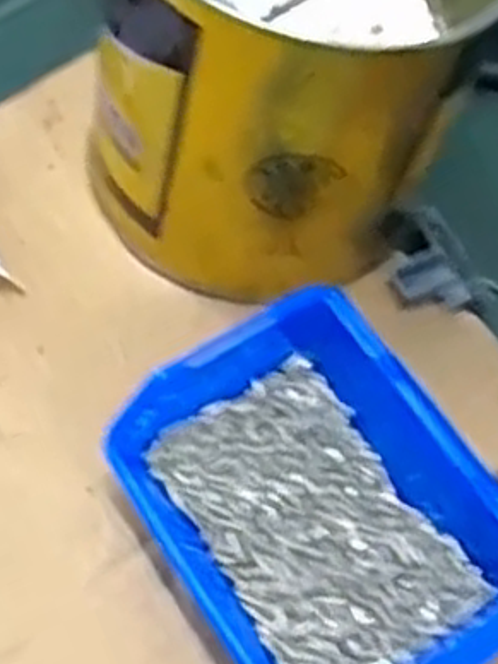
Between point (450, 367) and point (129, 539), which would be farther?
point (450, 367)

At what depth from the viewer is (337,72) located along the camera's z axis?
12.29 inches

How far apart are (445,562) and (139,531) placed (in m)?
0.09

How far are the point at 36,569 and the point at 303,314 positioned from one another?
11.0cm

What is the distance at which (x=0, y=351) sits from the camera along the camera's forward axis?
1.242ft

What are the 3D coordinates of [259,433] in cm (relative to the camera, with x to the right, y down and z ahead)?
(0.3, 3.1, 36.5)

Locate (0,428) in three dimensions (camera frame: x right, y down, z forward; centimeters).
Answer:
(-7.8, 3.1, 36.6)

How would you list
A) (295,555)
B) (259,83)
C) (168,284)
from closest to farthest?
(259,83) → (295,555) → (168,284)

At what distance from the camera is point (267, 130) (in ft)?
1.08

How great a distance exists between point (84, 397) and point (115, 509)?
0.125 ft

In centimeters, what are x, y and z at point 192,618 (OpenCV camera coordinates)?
(-1.7, 8.5, 35.2)

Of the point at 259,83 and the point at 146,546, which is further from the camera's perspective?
the point at 146,546

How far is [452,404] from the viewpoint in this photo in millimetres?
411

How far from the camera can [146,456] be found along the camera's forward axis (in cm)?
35.4

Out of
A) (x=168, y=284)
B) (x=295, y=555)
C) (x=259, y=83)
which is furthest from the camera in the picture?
(x=168, y=284)

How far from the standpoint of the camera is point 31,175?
0.41 metres

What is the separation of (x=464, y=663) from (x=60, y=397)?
0.14 meters

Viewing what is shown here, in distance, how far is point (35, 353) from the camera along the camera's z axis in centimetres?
37.9

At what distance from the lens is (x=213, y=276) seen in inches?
15.28

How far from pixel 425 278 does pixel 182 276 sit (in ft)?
0.27

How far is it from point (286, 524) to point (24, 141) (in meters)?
0.17

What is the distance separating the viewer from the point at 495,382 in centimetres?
41.0
